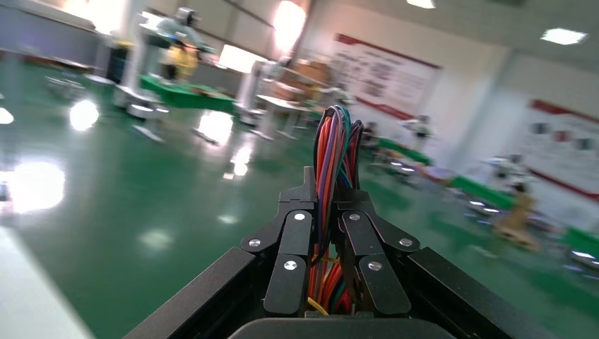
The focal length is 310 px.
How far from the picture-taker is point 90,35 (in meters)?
5.066

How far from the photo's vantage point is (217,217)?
265.7 cm

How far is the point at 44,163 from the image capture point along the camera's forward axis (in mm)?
2502

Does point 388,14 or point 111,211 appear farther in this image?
point 388,14

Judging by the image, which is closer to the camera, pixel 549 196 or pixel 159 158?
pixel 159 158

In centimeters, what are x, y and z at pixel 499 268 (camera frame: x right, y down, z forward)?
(246.3, 118.0, 380.0)

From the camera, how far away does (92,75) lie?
534.9 cm

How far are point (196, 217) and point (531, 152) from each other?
6.621 m

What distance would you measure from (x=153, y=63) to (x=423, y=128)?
563.0 cm

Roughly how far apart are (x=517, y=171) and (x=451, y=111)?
1819 millimetres

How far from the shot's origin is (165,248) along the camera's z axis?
6.778ft

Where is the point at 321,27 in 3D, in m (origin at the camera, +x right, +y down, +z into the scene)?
(0.526, -3.834, 8.096)

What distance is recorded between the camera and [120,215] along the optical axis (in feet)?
7.267

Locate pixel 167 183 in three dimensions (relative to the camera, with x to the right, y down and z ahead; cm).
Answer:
(-125.6, 9.4, 288.1)

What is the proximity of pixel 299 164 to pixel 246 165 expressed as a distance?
1038mm

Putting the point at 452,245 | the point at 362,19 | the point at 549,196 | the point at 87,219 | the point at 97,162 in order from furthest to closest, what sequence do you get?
the point at 362,19 > the point at 549,196 > the point at 452,245 > the point at 97,162 > the point at 87,219

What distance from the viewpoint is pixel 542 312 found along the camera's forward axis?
311.7cm

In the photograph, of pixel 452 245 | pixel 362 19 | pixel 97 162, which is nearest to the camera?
pixel 97 162

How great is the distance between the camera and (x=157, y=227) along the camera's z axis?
2235 mm

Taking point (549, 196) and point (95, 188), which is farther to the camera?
point (549, 196)

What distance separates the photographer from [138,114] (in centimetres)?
418.8

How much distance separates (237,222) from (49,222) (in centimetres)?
129.2

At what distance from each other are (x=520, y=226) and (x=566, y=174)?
1.714 metres
